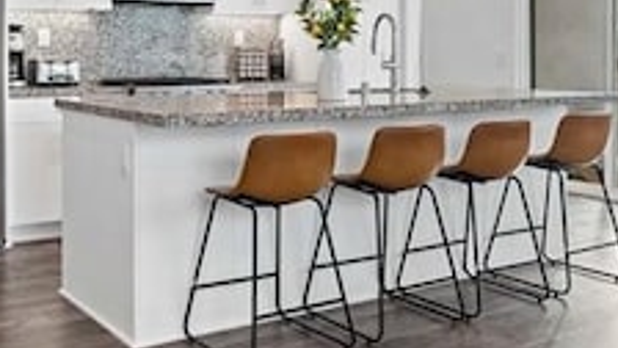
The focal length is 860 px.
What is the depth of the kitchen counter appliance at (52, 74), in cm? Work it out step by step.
Endpoints: (30, 72), (81, 73)
Real size ≈ 34.8 cm
Size in the image = √((81 - 30)² + (73 - 72)²) = 51 px
Distance = focal length · real size / size in the image = 860 · 34.8 / 51 = 586.8 cm
